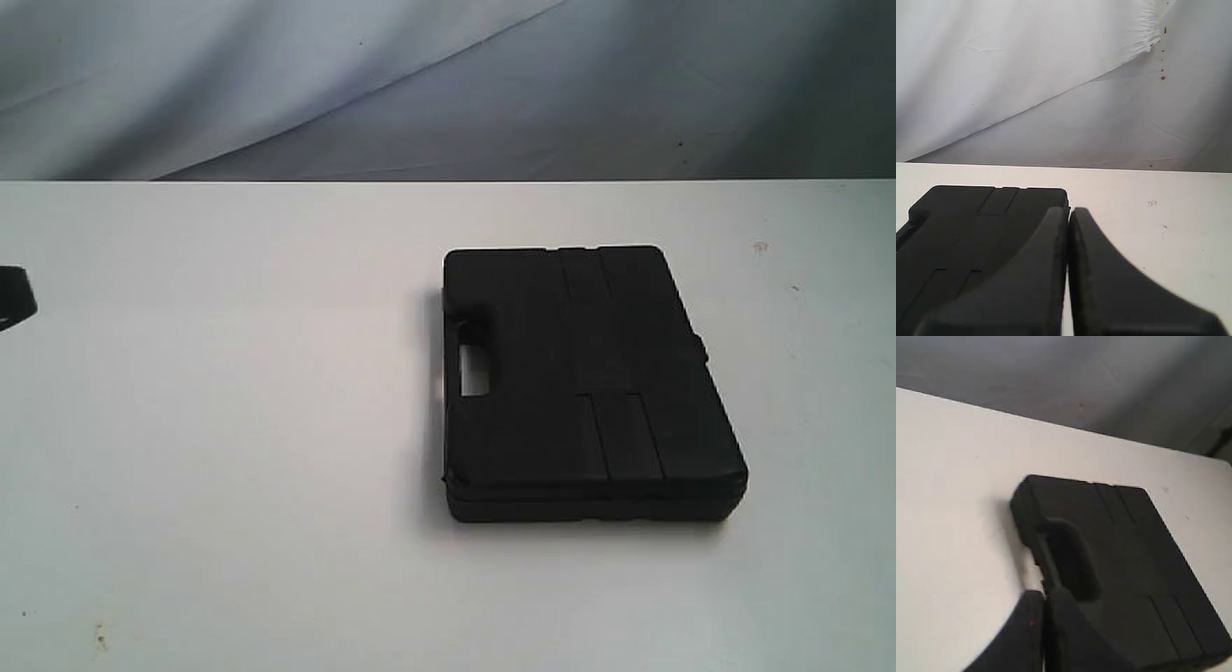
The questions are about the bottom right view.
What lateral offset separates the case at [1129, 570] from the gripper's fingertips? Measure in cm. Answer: Right: 10.4 centimeters
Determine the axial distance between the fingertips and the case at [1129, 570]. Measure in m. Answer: About 0.358 meters
